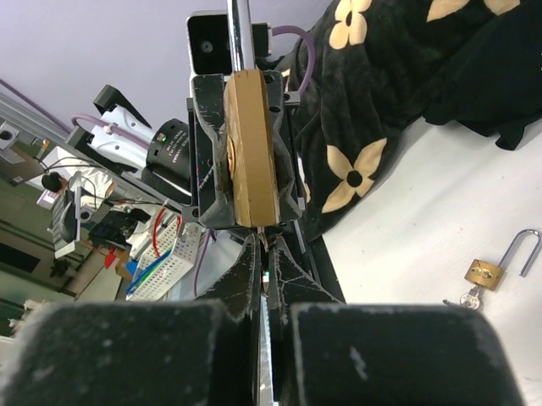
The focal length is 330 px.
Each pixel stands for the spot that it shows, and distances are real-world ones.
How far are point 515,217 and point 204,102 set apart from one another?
0.37 meters

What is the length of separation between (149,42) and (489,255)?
74.3 centimetres

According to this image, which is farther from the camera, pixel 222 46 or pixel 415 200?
pixel 415 200

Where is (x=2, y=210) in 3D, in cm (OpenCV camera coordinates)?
(-390.5, 8.9, 475.3)

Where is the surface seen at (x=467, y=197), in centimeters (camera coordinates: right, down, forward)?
(25.9, -0.9, 43.2)

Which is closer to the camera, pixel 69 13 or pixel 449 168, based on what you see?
pixel 449 168

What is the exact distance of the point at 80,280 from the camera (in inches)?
217.36

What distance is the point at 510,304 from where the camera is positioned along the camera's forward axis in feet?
1.10

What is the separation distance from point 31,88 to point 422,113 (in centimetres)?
83.5

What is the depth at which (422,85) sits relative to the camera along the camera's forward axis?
0.53m

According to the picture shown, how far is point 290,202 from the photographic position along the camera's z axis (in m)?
0.15

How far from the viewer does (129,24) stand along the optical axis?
0.69m

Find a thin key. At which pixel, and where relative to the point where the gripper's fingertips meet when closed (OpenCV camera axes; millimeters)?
(267, 247), offset (0, 0, -25)

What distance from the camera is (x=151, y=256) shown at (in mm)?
1215

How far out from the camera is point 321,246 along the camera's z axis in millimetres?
610

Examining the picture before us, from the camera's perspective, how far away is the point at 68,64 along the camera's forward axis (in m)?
0.73

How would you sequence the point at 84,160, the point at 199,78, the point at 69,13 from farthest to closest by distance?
the point at 84,160 > the point at 69,13 > the point at 199,78

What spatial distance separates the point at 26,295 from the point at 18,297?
0.11m
